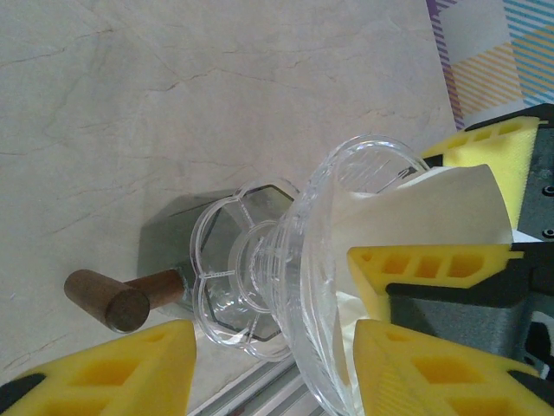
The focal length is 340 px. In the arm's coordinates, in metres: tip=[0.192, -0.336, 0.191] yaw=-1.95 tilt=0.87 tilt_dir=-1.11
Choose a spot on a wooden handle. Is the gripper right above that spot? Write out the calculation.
Wooden handle: pixel (122, 305)
Where the gripper would land: (161, 306)
Error right in the image ~ -0.019 m
Error up in the image ~ 0.003 m
Image right, in the arm's axes = (cos(yaw), sin(yaw)) = (cos(-1.95), sin(-1.95)) = (-0.370, -0.929)
Image up, in the arm's axes = (-sin(yaw), cos(yaw)) = (0.929, -0.370)
Move = error right * image right + error up * image up = -0.019 * (-0.370, -0.929) + 0.003 * (0.929, -0.370) = (0.010, 0.017) m
New position = tip + move = (0.192, -0.336) + (0.010, 0.017) = (0.202, -0.319) m
Length of the move = sqrt(0.010**2 + 0.017**2) = 0.01972 m
Lined up (within 0.02 m)? 0.01972 < 0.02, so yes
